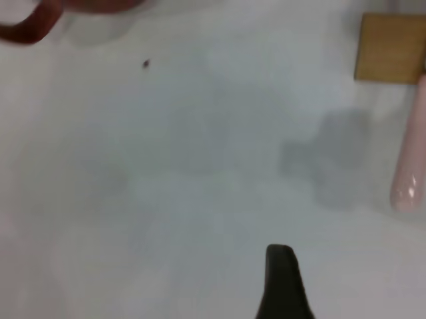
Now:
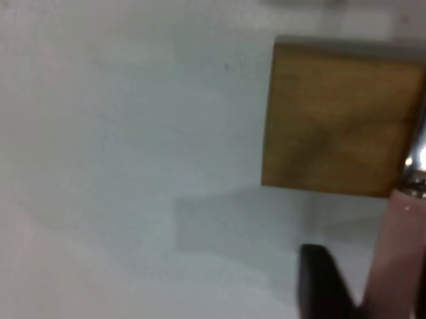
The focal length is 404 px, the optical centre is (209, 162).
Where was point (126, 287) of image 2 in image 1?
[249, 195]
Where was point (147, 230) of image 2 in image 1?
[266, 154]
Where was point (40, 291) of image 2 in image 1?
[192, 198]
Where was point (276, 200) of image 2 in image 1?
[353, 131]
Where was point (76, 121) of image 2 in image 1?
[229, 83]
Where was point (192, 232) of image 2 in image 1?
[296, 155]
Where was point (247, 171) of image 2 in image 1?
[335, 112]
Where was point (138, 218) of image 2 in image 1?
[261, 146]
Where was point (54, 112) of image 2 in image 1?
[217, 78]
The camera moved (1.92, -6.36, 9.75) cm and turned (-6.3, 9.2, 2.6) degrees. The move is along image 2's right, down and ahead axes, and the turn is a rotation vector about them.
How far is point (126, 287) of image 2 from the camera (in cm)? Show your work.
In image 1: (249, 195)
Lens distortion: small
Without the rotation = (249, 195) rotated by (6.3, -9.2, -2.6) degrees = (184, 150)
Disparity in y = 150 - 287 = -137 px
Pixels from centre = 150 - 162 = -12 px
Depth = (focal length * move down - pixels from centre * move ahead) / disparity = (404 * (-6.36) - (-12) * 9.75) / (-137) = (-2569.44 - (-117)) / (-137) = -2452.44 / (-137) = 17.9 cm
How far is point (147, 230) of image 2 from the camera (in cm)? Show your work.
In image 1: (266, 154)
Lens distortion: small
Without the rotation = (266, 154) rotated by (6.3, -9.2, -2.6) degrees = (199, 108)
Disparity in y = 108 - 230 = -122 px
Pixels from centre = 108 - 162 = -54 px
Depth = (focal length * move down - pixels from centre * move ahead) / disparity = (404 * (-6.36) - (-54) * 9.75) / (-122) = (-2569.44 - (-526.5)) / (-122) = -2042.94 / (-122) = 16.7 cm
